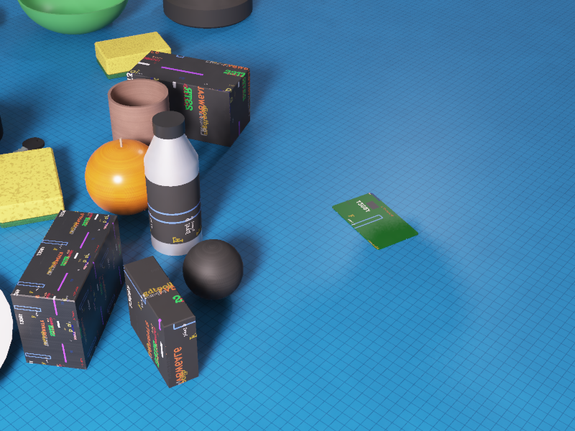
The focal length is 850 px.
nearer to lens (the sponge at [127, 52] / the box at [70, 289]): the box
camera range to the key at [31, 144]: 1001 millimeters
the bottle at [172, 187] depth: 800 millimeters
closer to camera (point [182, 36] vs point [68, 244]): point [68, 244]
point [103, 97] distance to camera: 1102 millimeters
